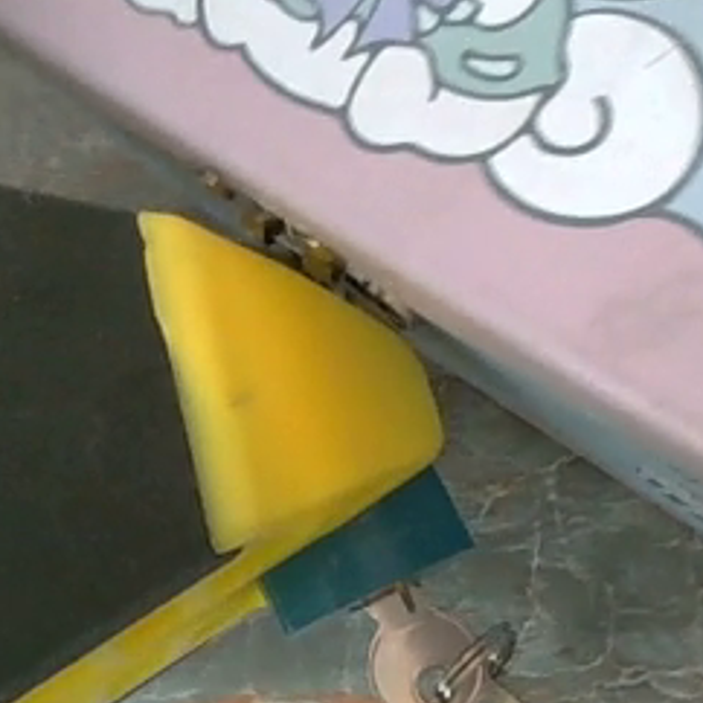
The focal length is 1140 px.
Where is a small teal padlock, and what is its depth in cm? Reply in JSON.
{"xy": [364, 553], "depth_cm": 12.9}
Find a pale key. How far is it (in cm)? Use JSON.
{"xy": [425, 655], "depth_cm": 13.4}
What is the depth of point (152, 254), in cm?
11.1
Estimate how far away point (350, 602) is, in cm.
12.8
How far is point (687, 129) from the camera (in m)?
0.10
